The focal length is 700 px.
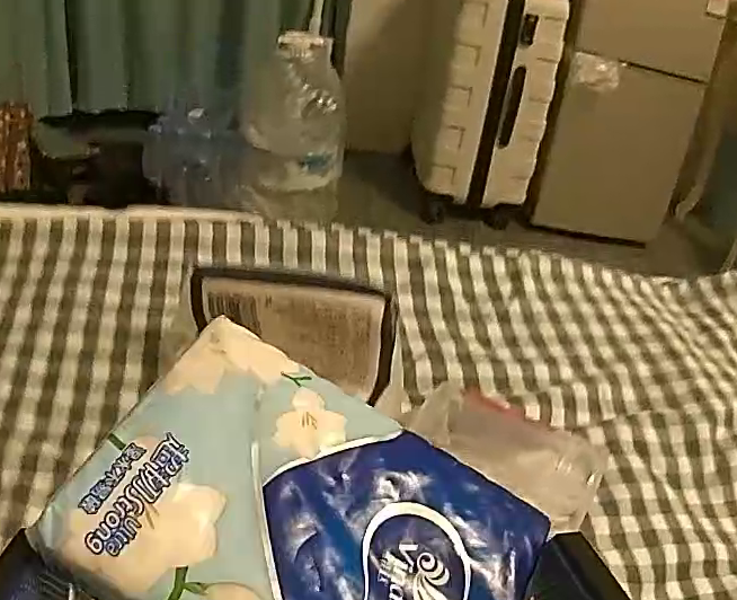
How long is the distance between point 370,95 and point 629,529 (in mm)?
1799

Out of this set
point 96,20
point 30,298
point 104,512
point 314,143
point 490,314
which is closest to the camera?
point 104,512

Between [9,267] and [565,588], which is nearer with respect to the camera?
[565,588]

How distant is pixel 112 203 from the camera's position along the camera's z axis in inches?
58.04

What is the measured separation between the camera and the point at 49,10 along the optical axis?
5.659 feet

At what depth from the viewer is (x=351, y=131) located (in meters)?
2.02

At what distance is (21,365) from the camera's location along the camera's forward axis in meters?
0.35

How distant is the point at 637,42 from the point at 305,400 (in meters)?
1.65

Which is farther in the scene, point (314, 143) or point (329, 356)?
point (314, 143)

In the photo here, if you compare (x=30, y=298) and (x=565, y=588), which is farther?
(x=30, y=298)

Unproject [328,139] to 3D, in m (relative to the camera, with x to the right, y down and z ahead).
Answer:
(-0.085, -0.359, 1.517)

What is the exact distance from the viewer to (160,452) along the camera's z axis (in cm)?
10.1

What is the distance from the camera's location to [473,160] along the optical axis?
5.463ft

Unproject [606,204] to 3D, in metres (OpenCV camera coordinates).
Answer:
(0.632, -0.256, 1.746)

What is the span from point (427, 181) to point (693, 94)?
73.2 centimetres

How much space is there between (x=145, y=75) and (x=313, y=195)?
795 mm

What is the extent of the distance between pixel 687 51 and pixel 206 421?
5.701ft

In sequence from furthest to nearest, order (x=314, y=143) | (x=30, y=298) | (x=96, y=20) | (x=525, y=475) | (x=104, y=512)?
(x=96, y=20)
(x=314, y=143)
(x=30, y=298)
(x=525, y=475)
(x=104, y=512)

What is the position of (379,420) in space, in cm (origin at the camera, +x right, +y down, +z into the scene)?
(0.2, 2.0, 11.5)

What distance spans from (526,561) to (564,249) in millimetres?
1740

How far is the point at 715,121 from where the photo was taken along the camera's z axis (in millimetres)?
1891

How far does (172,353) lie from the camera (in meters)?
0.37

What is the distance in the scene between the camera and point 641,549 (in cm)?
31.0
